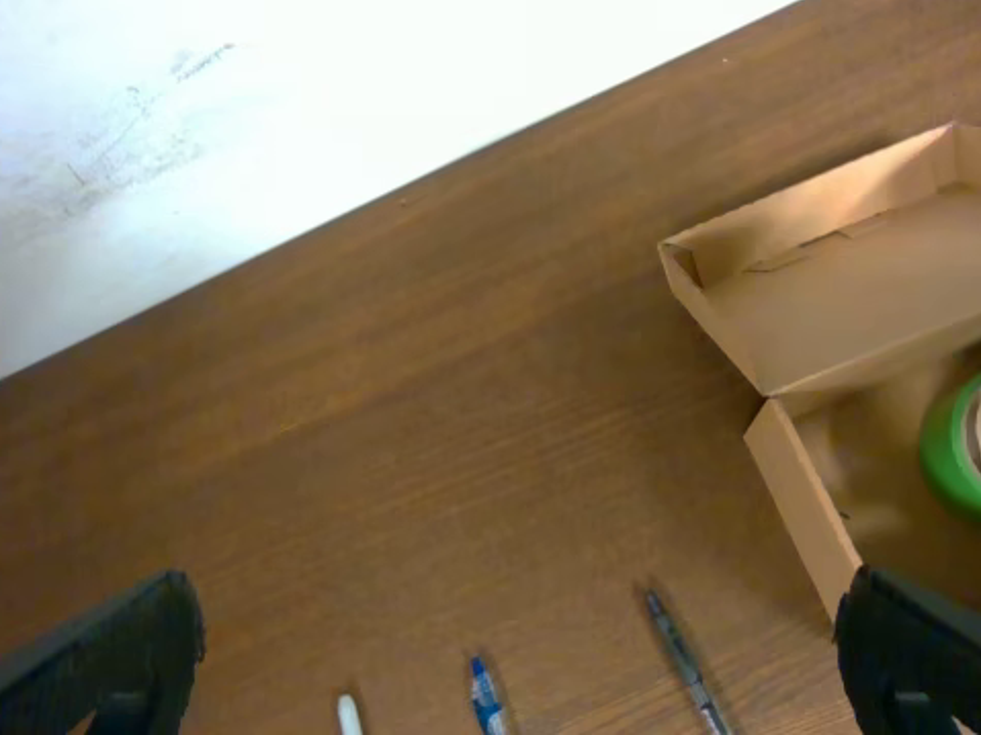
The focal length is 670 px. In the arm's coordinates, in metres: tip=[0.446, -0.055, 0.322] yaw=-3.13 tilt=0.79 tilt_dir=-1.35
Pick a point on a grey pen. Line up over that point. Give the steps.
Grey pen: pixel (683, 660)
Where the gripper would land: (636, 587)
Gap right in the picture ≈ 0.026 m
Gap up in the picture ≈ -0.040 m
Picture right, in the arm's axes = (cos(yaw), sin(yaw)) = (cos(-3.13), sin(-3.13)) = (-1.000, -0.012)
Picture up, in the arm's axes = (-sin(yaw), cos(yaw)) = (0.012, -1.000)
Move = gap right × picture right + gap up × picture up = 0.026 × (-1.000, -0.012) + (-0.040) × (0.012, -1.000) = (-0.026, 0.040) m
Goal = tip + move = (0.446, -0.055) + (-0.026, 0.040) = (0.420, -0.015) m
Length of the move = √((-0.026)² + 0.040²) = 0.048 m
Already lined up (within 0.02 m)? 0.048 ≥ 0.02, so no
